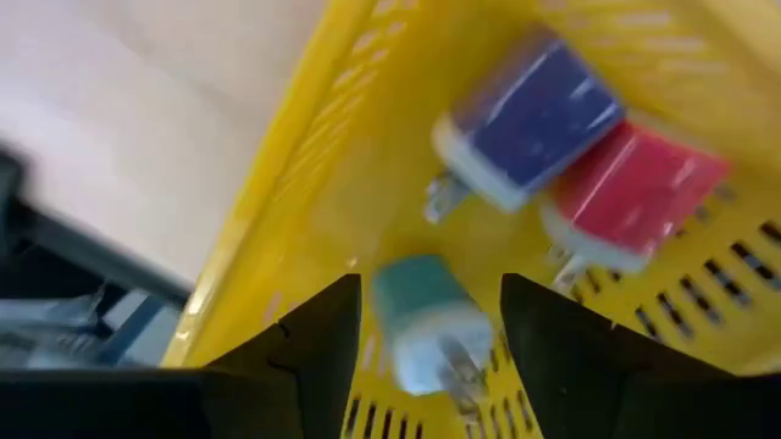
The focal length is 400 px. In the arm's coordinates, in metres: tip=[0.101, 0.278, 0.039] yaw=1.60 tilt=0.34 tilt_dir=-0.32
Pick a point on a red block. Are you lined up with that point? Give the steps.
Red block: at (635, 188)
Spot straight below the gripper: (434, 222)
Offset right in the image ≈ 0.044 m
Offset up in the image ≈ 0.033 m
Image right, in the arm's axes = (cos(yaw), sin(yaw)) = (cos(1.60), sin(1.60)) = (-0.029, 1.000)
Image up, in the arm's axes = (-sin(yaw), cos(yaw)) = (-1.000, -0.029)
Move = offset right · image right + offset up · image up = 0.044 · (-0.029, 1.000) + 0.033 · (-1.000, -0.029) = (-0.034, 0.043) m
Goal = tip + move = (0.101, 0.278) + (-0.034, 0.043) = (0.067, 0.321) m
Length of the move = √((-0.034)² + 0.043²) = 0.055 m
Lined up (within 0.02 m)? 0.055 ≥ 0.02, so no
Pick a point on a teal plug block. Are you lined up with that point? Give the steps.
Teal plug block: at (421, 320)
Spot straight below the gripper: (434, 222)
Offset right in the image ≈ -0.001 m
Offset up in the image ≈ -0.010 m
Image right, in the arm's axes = (cos(yaw), sin(yaw)) = (cos(1.60), sin(1.60)) = (-0.029, 1.000)
Image up, in the arm's axes = (-sin(yaw), cos(yaw)) = (-1.000, -0.029)
Move = offset right · image right + offset up · image up = -0.001 · (-0.029, 1.000) + (-0.010) · (-1.000, -0.029) = (0.010, -0.001) m
Goal = tip + move = (0.101, 0.278) + (0.010, -0.001) = (0.111, 0.277) m
Length of the move = √(0.010² + (-0.001)²) = 0.010 m
Lined up (within 0.02 m)? 0.010 < 0.02, so yes
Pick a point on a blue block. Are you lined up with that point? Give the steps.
Blue block: at (531, 116)
Spot straight below the gripper: (434, 222)
Offset right in the image ≈ 0.017 m
Offset up in the image ≈ 0.050 m
Image right, in the arm's axes = (cos(yaw), sin(yaw)) = (cos(1.60), sin(1.60)) = (-0.029, 1.000)
Image up, in the arm's axes = (-sin(yaw), cos(yaw)) = (-1.000, -0.029)
Move = offset right · image right + offset up · image up = 0.017 · (-0.029, 1.000) + 0.050 · (-1.000, -0.029) = (-0.050, 0.016) m
Goal = tip + move = (0.101, 0.278) + (-0.050, 0.016) = (0.051, 0.294) m
Length of the move = √((-0.050)² + 0.016²) = 0.052 m
Lined up (within 0.02 m)? 0.052 ≥ 0.02, so no
